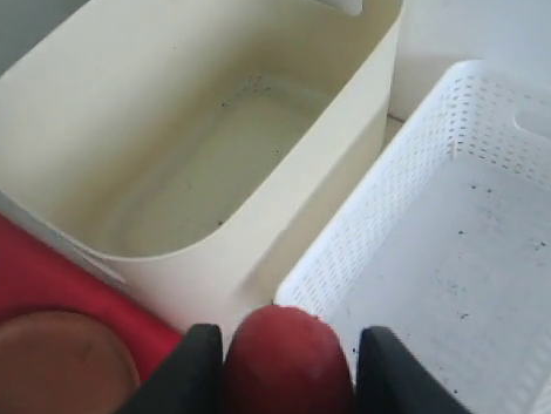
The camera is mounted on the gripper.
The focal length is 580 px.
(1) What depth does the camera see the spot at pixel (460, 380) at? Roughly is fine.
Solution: 0.35 m
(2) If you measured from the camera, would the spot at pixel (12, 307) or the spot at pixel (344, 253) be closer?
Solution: The spot at pixel (344, 253)
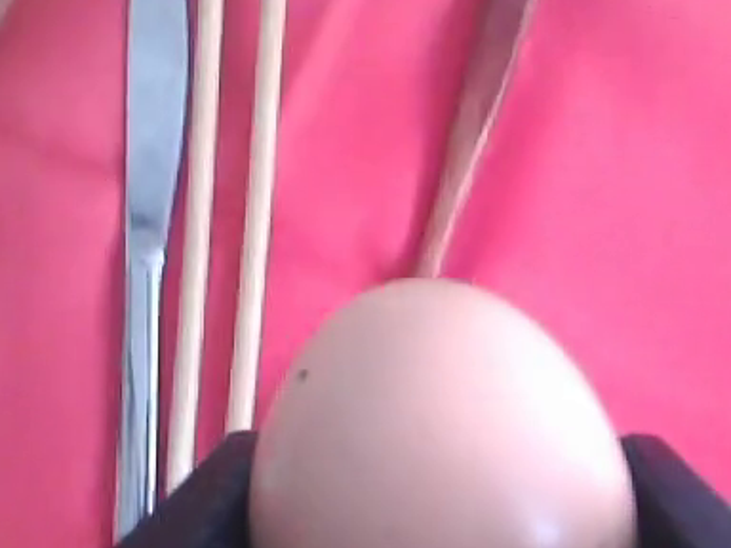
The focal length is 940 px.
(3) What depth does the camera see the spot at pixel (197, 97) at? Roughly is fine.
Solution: 0.28 m
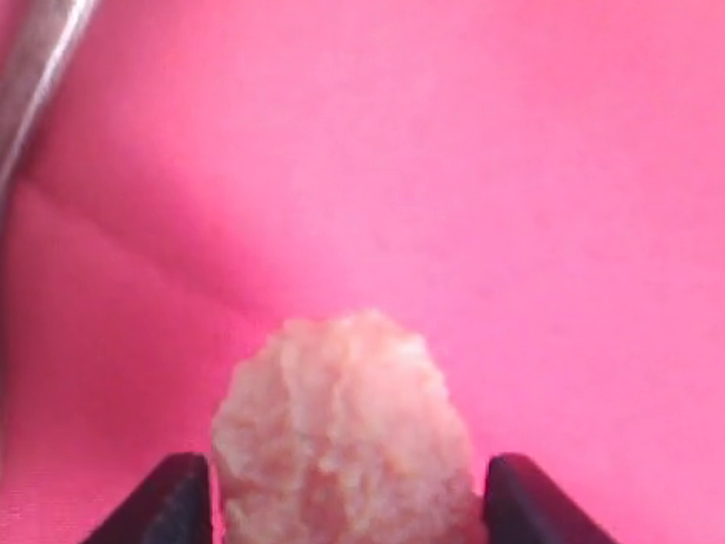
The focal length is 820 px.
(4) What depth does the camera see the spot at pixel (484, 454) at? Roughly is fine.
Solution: 0.15 m
